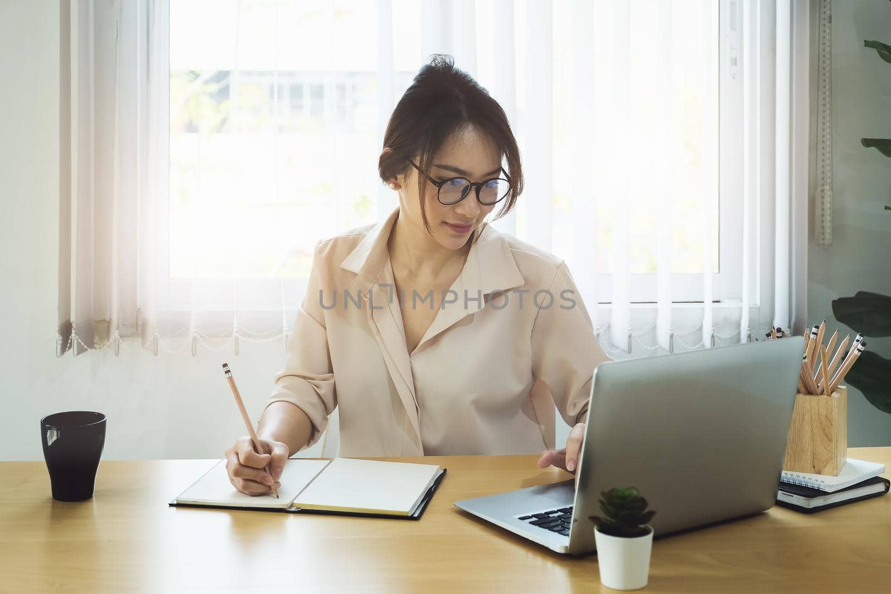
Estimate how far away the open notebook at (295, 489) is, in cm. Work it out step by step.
Opposite edges: (198, 478), (434, 490)
Physical span across the view ~ 33.2 cm
Span in pixels = sqrt((434 - 198)**2 + (490 - 478)**2) = 236 px
Focal length ~ 730 px
Distance from the camera = focal length * physical span / span in pixels = 730 * 33.2 / 236 = 102.7 cm
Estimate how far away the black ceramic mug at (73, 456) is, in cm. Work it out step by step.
Opposite edges: (73, 411), (73, 502)
Physical span across the view ~ 12.4 cm
Span in pixels = 502 - 411 = 91 px
Distance from the camera = focal length * physical span / span in pixels = 730 * 12.4 / 91 = 99.5 cm
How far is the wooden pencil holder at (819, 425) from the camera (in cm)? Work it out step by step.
Opposite edges: (836, 389), (835, 475)
Physical span across the view ~ 12.4 cm
Span in pixels = sqrt((836 - 835)**2 + (475 - 389)**2) = 86 px
Distance from the camera = focal length * physical span / span in pixels = 730 * 12.4 / 86 = 105.3 cm
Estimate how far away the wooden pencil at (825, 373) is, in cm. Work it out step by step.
Opposite edges: (823, 344), (826, 395)
Physical span across the view ~ 7.4 cm
Span in pixels = sqrt((826 - 823)**2 + (395 - 344)**2) = 51 px
Distance from the camera = focal length * physical span / span in pixels = 730 * 7.4 / 51 = 105.9 cm
